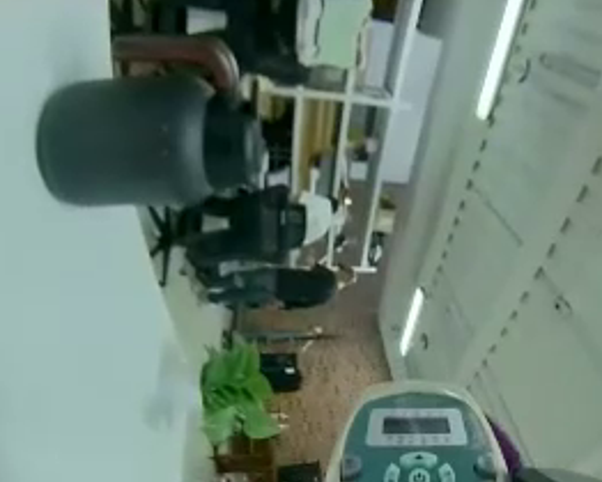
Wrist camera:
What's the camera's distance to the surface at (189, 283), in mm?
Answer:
3551 mm
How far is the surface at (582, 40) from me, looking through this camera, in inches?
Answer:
75.3 in
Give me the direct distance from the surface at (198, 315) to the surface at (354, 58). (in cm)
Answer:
319.8 cm
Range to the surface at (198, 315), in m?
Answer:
3.862 m
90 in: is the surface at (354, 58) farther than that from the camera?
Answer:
no
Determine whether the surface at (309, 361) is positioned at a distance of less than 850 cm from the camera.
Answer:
yes
